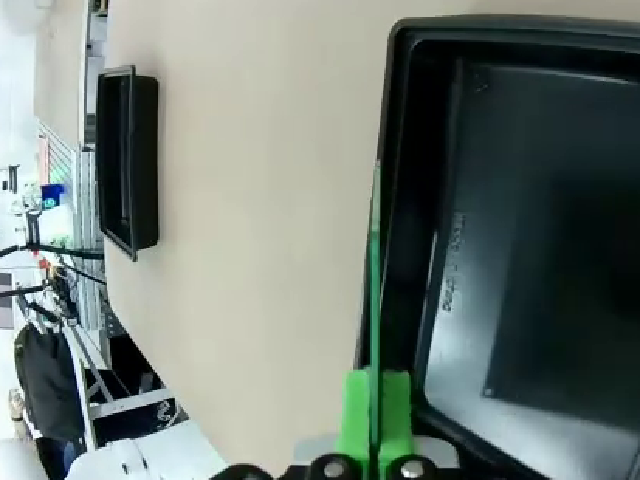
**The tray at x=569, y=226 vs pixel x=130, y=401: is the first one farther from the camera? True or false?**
false

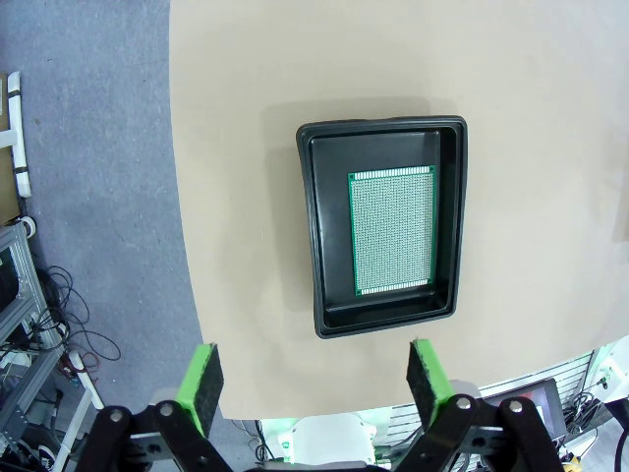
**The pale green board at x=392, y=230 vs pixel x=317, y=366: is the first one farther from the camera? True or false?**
false

